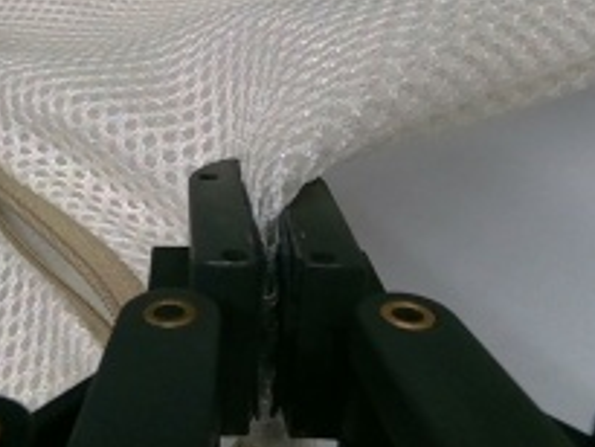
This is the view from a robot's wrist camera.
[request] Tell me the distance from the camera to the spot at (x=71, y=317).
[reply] roughly 11.3 cm
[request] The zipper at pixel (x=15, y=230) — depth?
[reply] roughly 12.3 cm
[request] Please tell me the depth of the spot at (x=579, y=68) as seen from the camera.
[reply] roughly 13.5 cm
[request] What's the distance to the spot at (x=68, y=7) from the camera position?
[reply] roughly 21.2 cm
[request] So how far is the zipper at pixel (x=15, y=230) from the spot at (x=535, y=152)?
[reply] roughly 15.5 cm
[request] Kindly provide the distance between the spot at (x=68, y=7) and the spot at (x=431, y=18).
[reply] roughly 14.3 cm
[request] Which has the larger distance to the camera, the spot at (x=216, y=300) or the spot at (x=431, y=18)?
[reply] the spot at (x=431, y=18)
